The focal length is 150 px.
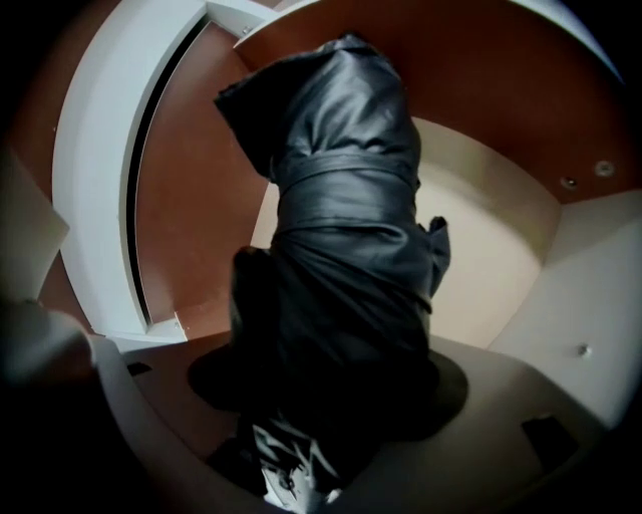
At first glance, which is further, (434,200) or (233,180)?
(233,180)

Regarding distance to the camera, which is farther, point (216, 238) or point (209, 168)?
point (216, 238)

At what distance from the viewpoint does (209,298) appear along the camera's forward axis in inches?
6.96

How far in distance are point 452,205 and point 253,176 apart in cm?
18.9

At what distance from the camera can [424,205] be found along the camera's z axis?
0.099 metres

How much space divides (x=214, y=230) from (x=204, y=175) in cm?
6.1

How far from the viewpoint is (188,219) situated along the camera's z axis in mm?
122

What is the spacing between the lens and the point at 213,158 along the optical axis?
114 mm

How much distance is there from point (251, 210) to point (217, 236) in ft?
0.166

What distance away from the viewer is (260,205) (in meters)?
0.172

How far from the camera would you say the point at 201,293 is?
6.49 inches

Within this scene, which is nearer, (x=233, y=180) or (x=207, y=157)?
(x=207, y=157)

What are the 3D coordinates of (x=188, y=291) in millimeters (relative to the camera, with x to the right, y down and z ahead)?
(-165, 46, 148)

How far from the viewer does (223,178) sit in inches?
5.16

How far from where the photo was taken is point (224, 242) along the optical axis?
16.5 cm

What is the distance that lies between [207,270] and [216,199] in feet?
0.292

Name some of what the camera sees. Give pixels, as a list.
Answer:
- black folded umbrella [341, 221]
- open brown drawer [486, 271]

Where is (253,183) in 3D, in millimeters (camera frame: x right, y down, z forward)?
(-76, -79, 151)
